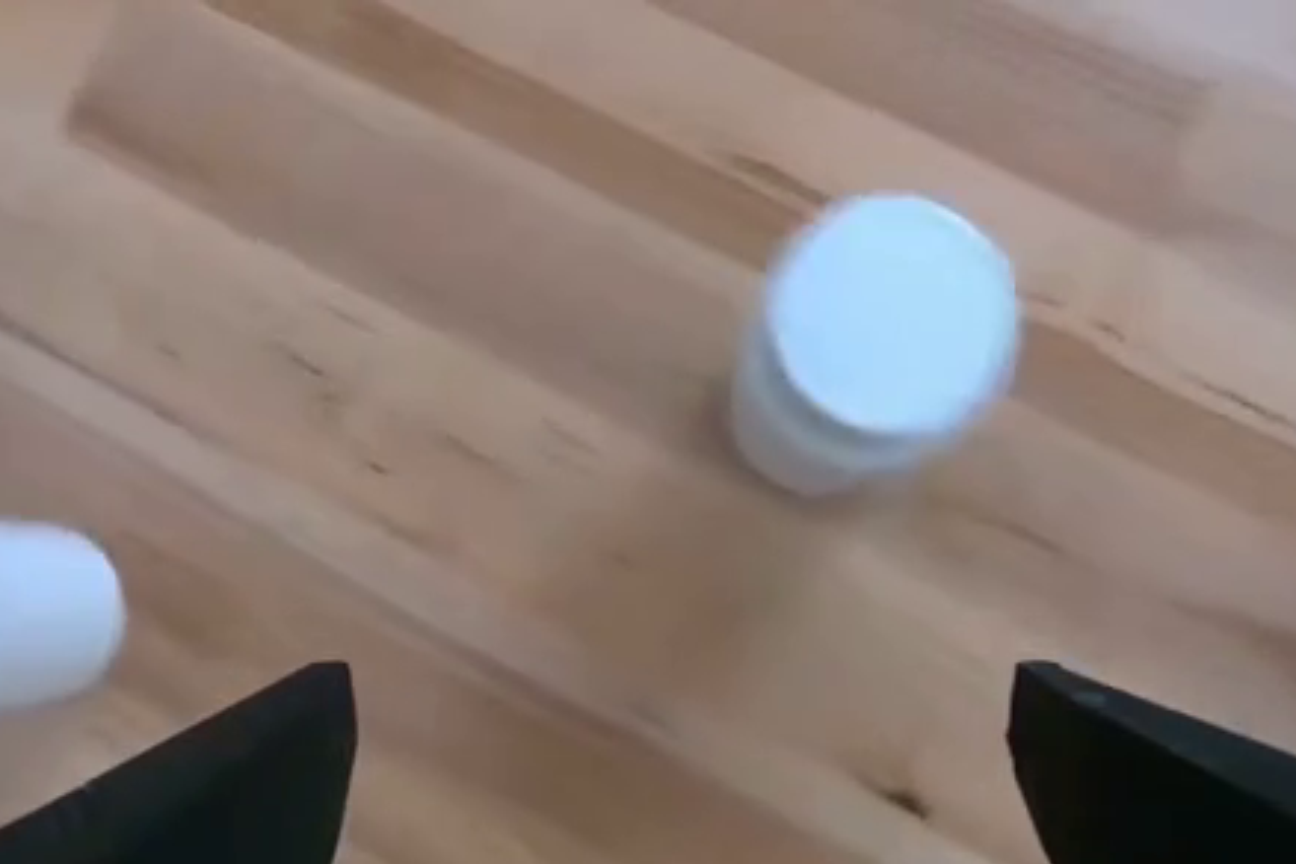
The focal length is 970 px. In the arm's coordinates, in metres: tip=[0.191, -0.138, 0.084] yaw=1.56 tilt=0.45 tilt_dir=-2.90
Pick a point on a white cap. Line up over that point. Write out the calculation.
White cap: at (895, 279)
Spot straight below the gripper: (712, 654)
Gap right in the picture ≈ 0.027 m
Gap up in the picture ≈ 0.056 m
Picture right, in the arm's axes = (cos(yaw), sin(yaw)) = (cos(1.56), sin(1.56)) = (0.011, 1.000)
Picture up, in the arm's axes = (-sin(yaw), cos(yaw)) = (-1.000, 0.011)
Move = gap right × picture right + gap up × picture up = 0.027 × (0.011, 1.000) + 0.056 × (-1.000, 0.011) = (-0.056, 0.028) m
New position = tip + move = (0.191, -0.138) + (-0.056, 0.028) = (0.135, -0.110) m
Length of the move = √((-0.056)² + 0.028²) = 0.063 m
Lined up before the move (within 0.02 m)? 0.063 ≥ 0.02, so no
